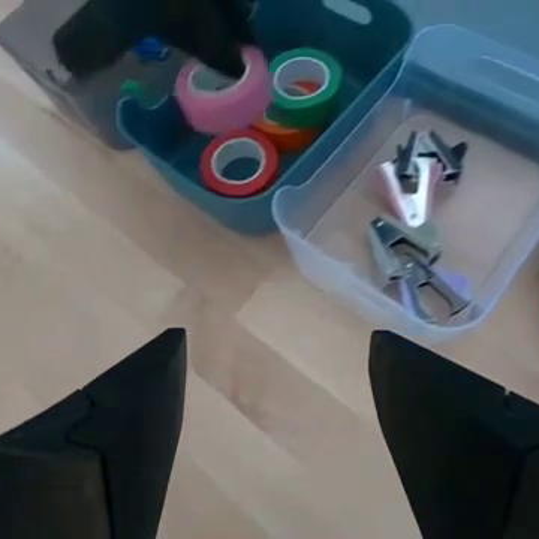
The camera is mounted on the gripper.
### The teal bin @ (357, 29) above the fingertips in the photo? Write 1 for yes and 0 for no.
1

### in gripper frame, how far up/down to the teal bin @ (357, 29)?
up 98 millimetres

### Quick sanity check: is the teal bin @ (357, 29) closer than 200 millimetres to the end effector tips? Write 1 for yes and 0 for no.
0

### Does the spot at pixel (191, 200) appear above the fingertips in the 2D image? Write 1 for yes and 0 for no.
1

